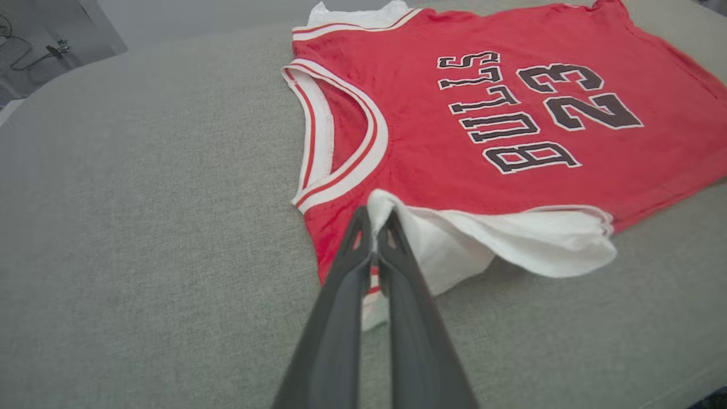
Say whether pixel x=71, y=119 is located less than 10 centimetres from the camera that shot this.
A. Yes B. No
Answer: B
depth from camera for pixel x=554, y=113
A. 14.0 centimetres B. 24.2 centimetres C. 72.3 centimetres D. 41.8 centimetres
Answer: B
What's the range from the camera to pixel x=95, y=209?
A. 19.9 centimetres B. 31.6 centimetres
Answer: A
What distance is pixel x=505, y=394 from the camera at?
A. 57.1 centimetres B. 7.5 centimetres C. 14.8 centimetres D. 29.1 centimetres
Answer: C
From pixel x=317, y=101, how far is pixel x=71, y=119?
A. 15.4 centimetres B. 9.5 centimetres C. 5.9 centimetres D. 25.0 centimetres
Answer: D
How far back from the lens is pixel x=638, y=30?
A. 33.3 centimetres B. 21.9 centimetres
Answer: A
